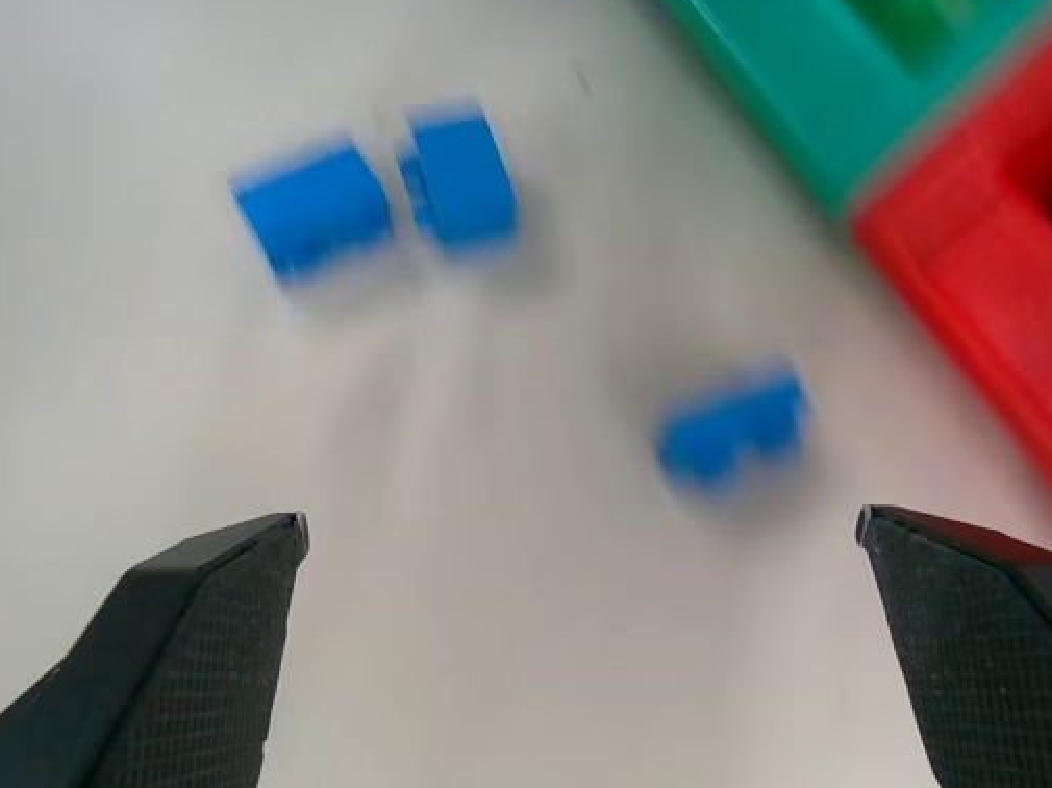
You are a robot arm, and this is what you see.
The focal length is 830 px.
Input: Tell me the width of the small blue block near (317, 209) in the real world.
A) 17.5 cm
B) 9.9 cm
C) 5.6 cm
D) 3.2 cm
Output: D
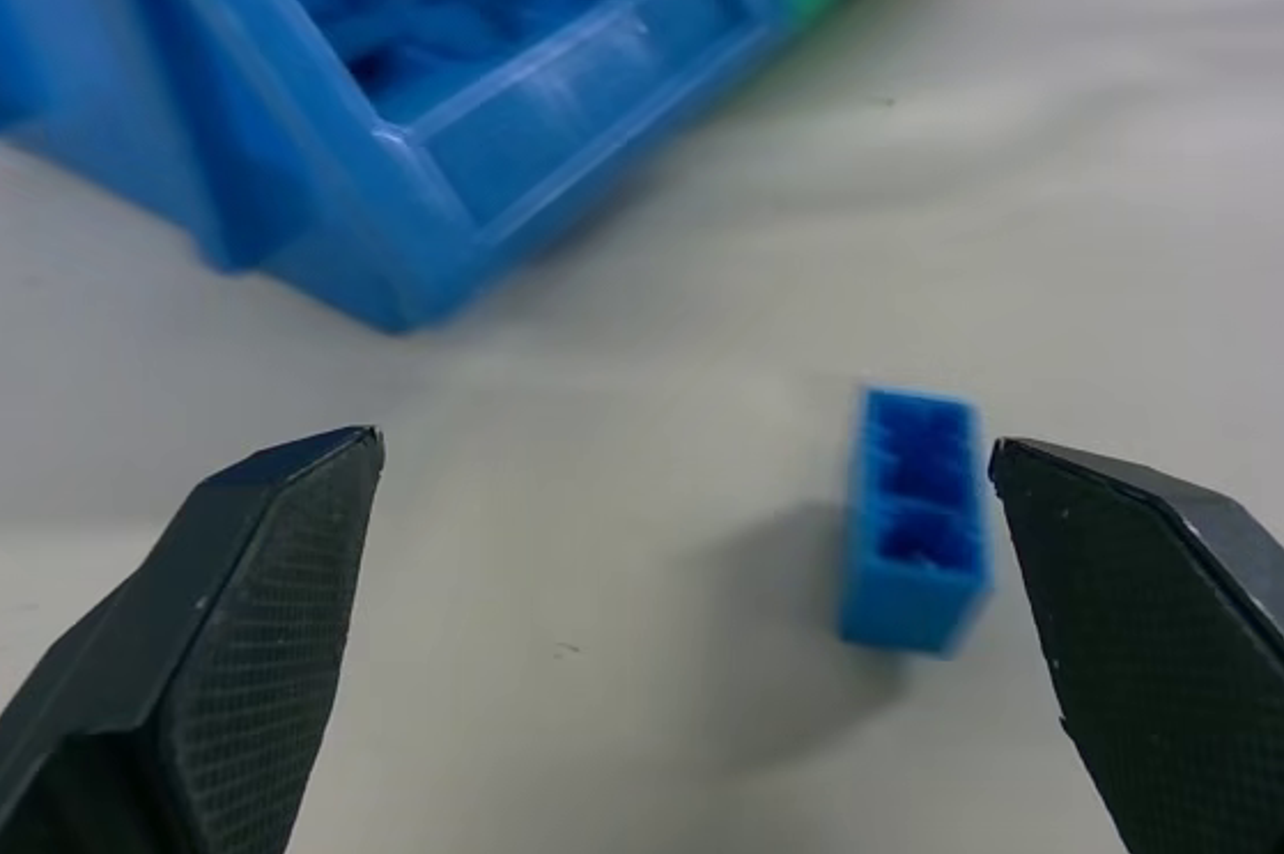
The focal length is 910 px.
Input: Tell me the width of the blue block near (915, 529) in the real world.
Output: 1.7 cm
